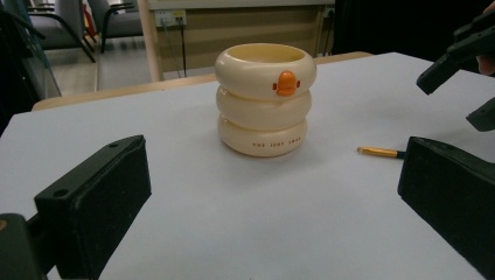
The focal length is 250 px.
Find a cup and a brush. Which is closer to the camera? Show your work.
Cup: at (265, 99), depth ~ 23.1 cm
Brush: at (378, 153), depth ~ 27.1 cm
Comparison: 23.1 < 27.1
Answer: cup
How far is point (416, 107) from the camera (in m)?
0.377
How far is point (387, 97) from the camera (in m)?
0.410
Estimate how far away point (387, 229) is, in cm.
19.5
